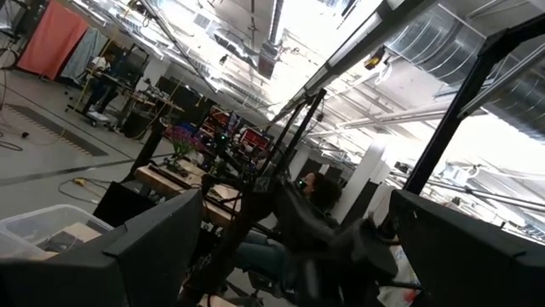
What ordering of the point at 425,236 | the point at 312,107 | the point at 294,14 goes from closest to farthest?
the point at 425,236 < the point at 312,107 < the point at 294,14

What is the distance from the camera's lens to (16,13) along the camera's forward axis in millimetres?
3303

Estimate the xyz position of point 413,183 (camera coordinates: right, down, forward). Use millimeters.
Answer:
(352, 71, 695)

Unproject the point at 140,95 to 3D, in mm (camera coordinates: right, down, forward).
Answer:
(-2573, -1154, 5300)

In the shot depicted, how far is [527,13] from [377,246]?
255.2cm

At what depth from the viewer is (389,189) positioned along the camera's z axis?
11.814ft

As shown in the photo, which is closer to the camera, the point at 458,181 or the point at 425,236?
the point at 425,236

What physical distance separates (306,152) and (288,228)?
5180 millimetres

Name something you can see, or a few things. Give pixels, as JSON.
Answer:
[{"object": "person", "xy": [317, 192]}]

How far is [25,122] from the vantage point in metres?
3.419

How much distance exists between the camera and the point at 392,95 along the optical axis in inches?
167.67

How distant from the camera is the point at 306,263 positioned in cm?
36.1

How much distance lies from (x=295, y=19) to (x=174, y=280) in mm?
3894

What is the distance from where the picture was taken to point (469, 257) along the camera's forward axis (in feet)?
0.227

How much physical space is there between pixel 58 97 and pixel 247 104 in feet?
11.688

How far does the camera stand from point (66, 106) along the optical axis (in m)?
4.987

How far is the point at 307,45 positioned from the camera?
155.77 inches

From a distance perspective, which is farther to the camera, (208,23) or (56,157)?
(208,23)
